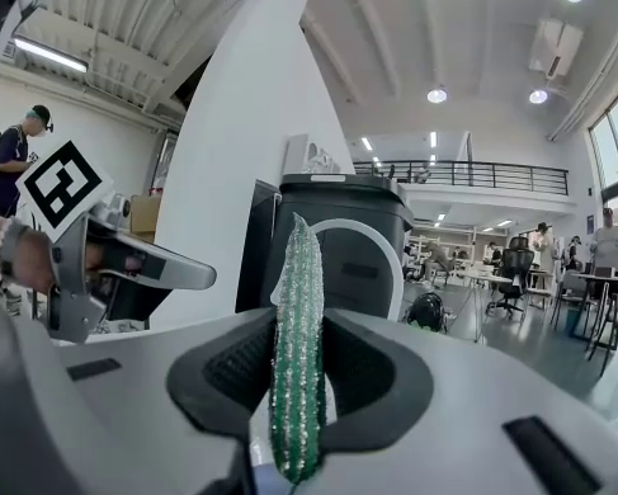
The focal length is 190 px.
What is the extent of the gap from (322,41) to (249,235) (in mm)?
4437

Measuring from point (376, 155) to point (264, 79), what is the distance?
5.58m

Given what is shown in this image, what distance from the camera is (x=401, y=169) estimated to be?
16.270 feet

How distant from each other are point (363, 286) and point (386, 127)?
18.284 ft

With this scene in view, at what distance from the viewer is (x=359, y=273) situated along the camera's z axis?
648 mm

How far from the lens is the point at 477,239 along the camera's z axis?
13.904 ft

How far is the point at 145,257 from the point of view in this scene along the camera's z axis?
127 mm

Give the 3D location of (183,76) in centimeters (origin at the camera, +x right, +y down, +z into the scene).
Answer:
(-145.1, -188.1, 139.3)

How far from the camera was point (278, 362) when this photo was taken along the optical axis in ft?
0.27

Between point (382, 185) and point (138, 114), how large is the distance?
11.591ft

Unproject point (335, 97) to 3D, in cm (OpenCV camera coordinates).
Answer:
(78.0, -419.2, 434.0)

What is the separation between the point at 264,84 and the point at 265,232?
74.9 centimetres

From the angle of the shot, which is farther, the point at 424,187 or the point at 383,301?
the point at 424,187

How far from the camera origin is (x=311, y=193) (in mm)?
725

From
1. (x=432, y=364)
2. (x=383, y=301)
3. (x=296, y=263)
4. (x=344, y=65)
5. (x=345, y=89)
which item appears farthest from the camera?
(x=345, y=89)

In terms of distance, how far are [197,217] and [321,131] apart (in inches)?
100.68

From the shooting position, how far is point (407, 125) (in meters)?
4.25

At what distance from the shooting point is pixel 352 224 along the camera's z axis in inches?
11.87

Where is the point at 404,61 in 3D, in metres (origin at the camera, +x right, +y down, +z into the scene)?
(2.287, -4.215, 2.904)

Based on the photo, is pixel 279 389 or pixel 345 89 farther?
pixel 345 89

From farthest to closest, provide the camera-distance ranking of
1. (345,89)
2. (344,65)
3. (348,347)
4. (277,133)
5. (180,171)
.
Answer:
(345,89)
(344,65)
(277,133)
(180,171)
(348,347)

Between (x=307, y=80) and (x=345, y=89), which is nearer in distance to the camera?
(x=307, y=80)

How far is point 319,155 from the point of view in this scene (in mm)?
2103
